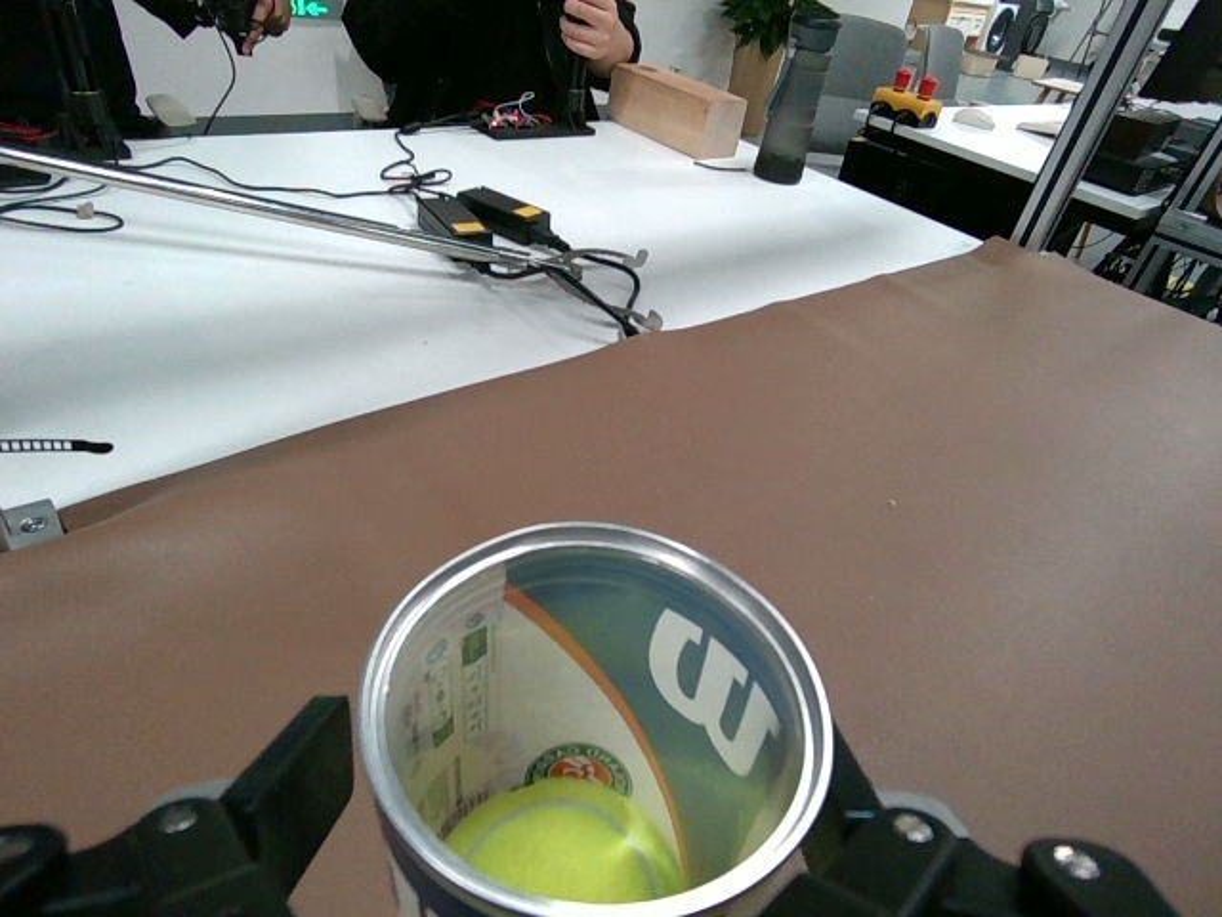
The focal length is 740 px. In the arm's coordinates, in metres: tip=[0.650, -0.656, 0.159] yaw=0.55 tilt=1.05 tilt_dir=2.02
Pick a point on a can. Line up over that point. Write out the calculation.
Can: pixel (592, 650)
Spot straight below the gripper: (561, 789)
Offset right in the image ≈ 0.003 m
Offset up in the image ≈ 0.015 m
Image right, in the arm's axes = (cos(yaw), sin(yaw)) = (cos(0.55), sin(0.55)) = (0.853, 0.523)
Image up, in the arm's axes = (-sin(yaw), cos(yaw)) = (-0.523, 0.853)
Move = offset right × image right + offset up × image up = 0.003 × (0.853, 0.523) + 0.015 × (-0.523, 0.853) = (-0.005, 0.014) m
Target = tip + move = (0.650, -0.656) + (-0.005, 0.014) = (0.645, -0.642) m
Length of the move = √((-0.005)² + 0.014²) = 0.015 m
Lined up before moving (within 0.02 m)? 0.015 < 0.02, so yes
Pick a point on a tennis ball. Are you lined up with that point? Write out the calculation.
Tennis ball: pixel (566, 839)
Spot straight below the gripper: (561, 789)
Offset right in the image ≈ 0.002 m
Offset up in the image ≈ -0.010 m
Image right, in the arm's axes = (cos(yaw), sin(yaw)) = (cos(0.55), sin(0.55)) = (0.853, 0.523)
Image up, in the arm's axes = (-sin(yaw), cos(yaw)) = (-0.523, 0.853)
Move = offset right × image right + offset up × image up = 0.002 × (0.853, 0.523) + (-0.010) × (-0.523, 0.853) = (0.007, -0.007) m
Target = tip + move = (0.650, -0.656) + (0.007, -0.007) = (0.657, -0.663) m
Length of the move = √(0.007² + (-0.007)²) = 0.010 m
Lined up (within 0.02 m)? 0.010 < 0.02, so yes
